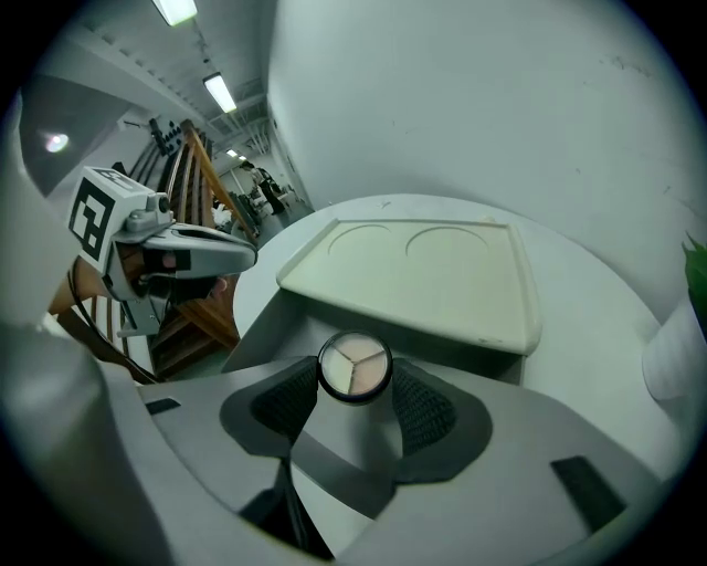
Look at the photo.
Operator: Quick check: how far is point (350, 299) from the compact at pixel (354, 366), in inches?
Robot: 2.3
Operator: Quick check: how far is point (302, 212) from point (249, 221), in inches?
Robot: 36.9
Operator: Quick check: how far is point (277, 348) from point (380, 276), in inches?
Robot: 6.3
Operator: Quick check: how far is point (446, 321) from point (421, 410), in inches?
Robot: 2.3
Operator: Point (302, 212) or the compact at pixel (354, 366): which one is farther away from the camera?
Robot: point (302, 212)
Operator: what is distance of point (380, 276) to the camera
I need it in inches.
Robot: 5.9
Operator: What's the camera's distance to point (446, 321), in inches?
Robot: 4.0
